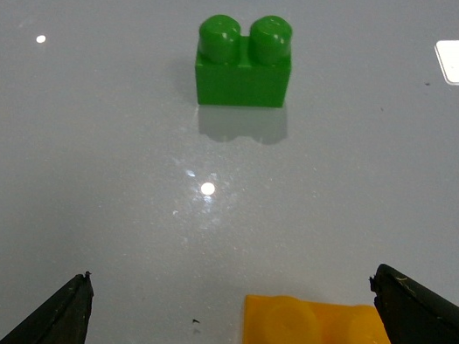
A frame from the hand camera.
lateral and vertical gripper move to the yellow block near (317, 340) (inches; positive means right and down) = (1.7, 2.0)
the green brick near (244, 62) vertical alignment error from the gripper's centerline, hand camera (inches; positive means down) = -1.3
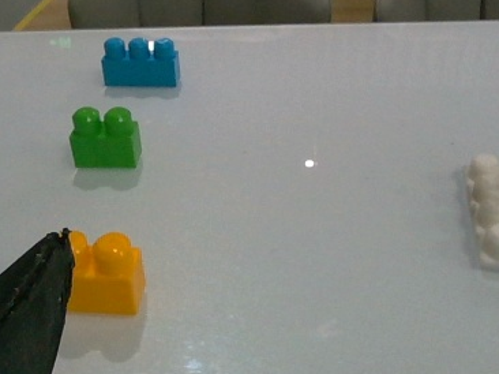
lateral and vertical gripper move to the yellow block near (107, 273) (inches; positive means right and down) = (-3.7, 8.6)
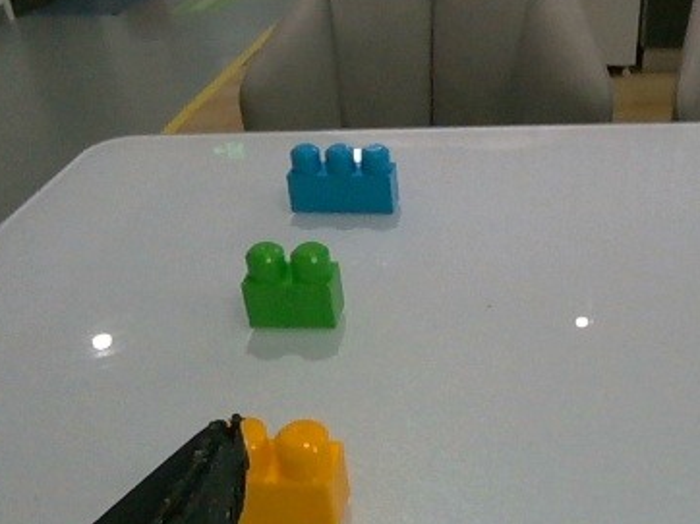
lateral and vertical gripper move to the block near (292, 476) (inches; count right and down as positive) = (-3.7, 8.5)
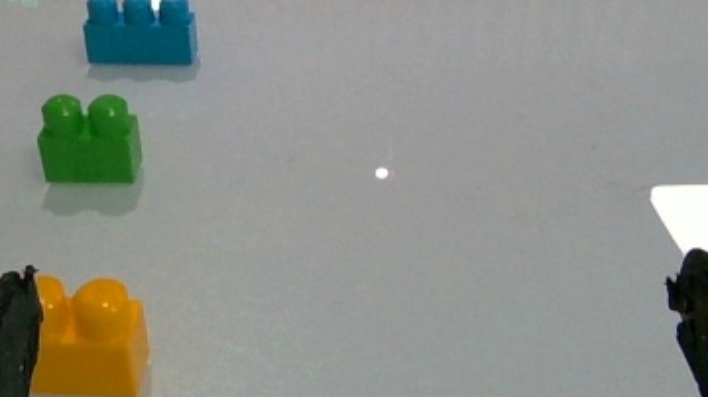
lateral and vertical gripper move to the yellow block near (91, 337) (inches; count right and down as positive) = (-3.6, 8.6)
